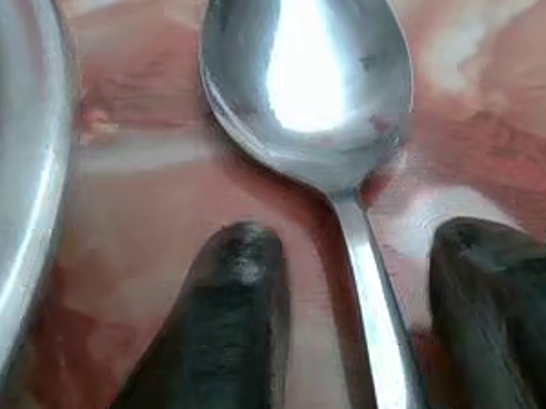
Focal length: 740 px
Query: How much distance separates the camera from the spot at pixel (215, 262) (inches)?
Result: 3.7 inches
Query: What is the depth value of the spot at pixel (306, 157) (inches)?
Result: 5.1 inches
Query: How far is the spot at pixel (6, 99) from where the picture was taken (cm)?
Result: 8.3 centimeters
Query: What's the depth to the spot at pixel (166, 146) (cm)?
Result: 12.5 centimeters
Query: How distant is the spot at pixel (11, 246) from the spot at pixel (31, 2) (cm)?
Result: 4.1 centimeters
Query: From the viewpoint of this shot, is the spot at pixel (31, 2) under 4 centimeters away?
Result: no
